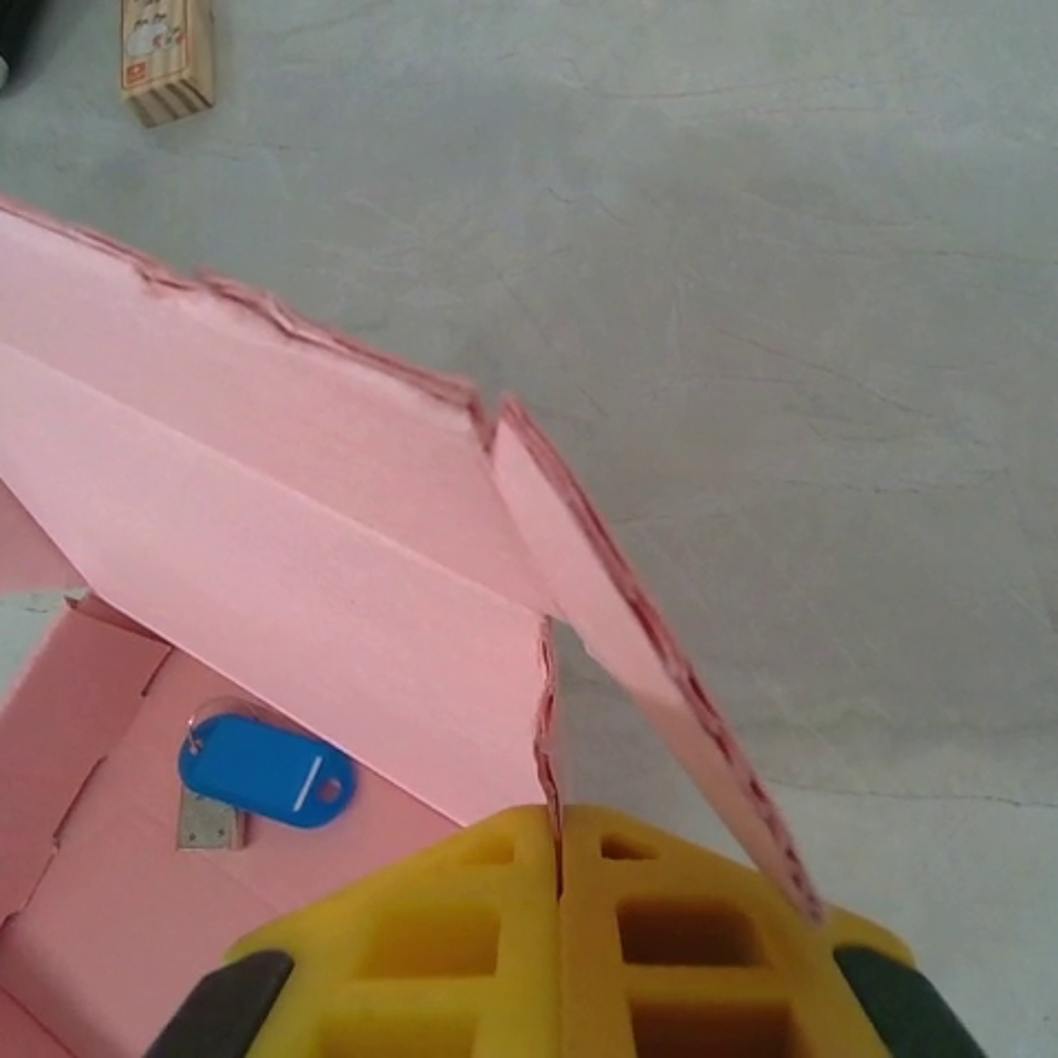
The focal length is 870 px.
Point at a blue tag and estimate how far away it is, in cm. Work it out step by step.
Position in the image: (287, 776)
Opposite edges: (183, 743), (351, 797)
Apparent span = √((351 - 183)² + (797 - 743)²) = 176 px
Actual span ≈ 4.6 cm
Depth = focal length · actual span / apparent span = 870 · 4.6 / 176 = 22.7 cm
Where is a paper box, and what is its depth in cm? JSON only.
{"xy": [150, 439], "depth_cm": 11.1}
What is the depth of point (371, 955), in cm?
6.6
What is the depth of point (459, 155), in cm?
28.1
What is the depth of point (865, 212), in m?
0.245
